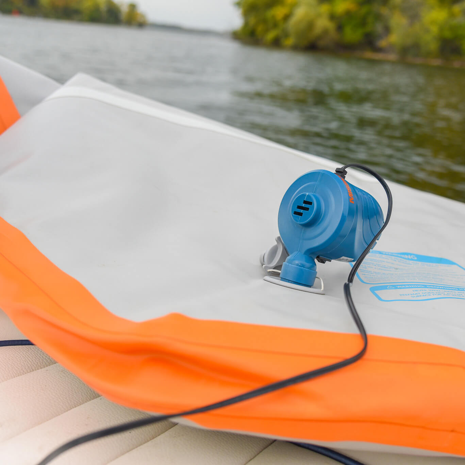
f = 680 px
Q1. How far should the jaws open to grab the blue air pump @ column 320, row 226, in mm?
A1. 105

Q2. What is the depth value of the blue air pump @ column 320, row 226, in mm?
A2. 723

